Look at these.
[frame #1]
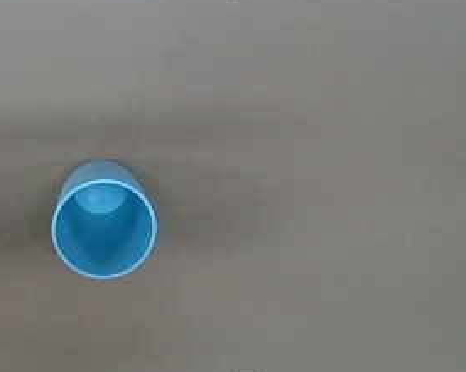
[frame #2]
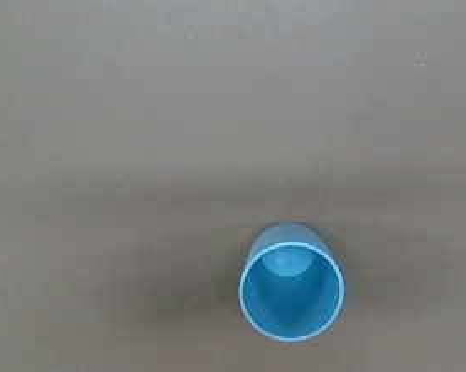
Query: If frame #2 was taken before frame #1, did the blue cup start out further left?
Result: no
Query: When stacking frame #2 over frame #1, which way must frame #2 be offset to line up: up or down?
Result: up
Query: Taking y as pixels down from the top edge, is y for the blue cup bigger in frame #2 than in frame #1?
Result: yes
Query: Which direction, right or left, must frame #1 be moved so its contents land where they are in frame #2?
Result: right
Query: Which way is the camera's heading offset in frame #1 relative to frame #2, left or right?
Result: right
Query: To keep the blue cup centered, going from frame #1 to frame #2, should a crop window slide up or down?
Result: down
